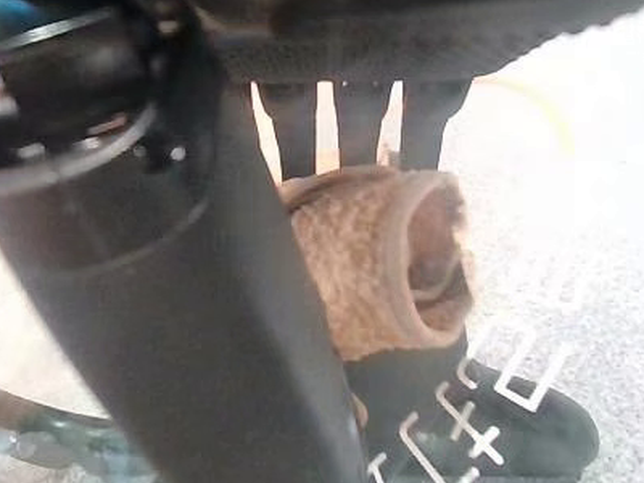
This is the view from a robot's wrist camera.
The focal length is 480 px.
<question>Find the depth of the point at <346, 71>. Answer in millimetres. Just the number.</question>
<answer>70</answer>
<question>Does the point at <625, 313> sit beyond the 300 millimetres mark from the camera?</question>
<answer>Yep.</answer>
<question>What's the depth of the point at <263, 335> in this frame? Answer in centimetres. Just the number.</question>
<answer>7.1</answer>
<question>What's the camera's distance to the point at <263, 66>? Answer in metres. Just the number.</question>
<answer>0.069</answer>
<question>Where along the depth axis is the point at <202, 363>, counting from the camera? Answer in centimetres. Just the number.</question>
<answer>6.9</answer>
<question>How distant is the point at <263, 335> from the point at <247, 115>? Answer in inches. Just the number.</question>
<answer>1.3</answer>
